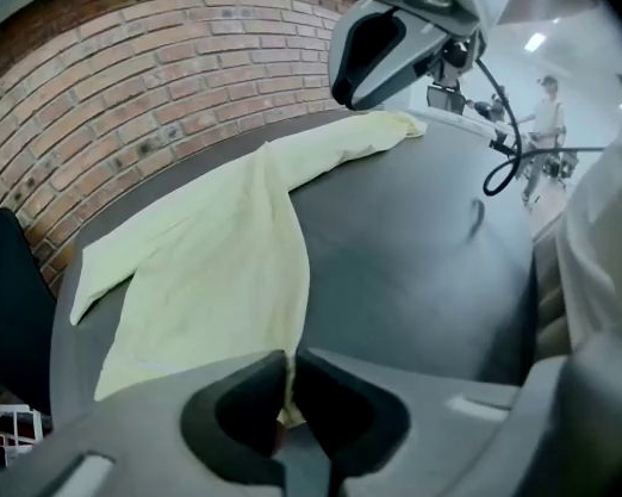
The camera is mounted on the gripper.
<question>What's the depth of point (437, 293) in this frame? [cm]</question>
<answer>13.5 cm</answer>
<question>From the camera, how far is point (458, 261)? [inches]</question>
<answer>6.2 in</answer>
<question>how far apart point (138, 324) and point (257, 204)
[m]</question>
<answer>0.189 m</answer>
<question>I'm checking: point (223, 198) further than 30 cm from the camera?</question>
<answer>Nope</answer>
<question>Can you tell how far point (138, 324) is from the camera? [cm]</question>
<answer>11.8 cm</answer>
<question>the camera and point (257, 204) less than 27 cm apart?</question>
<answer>Yep</answer>
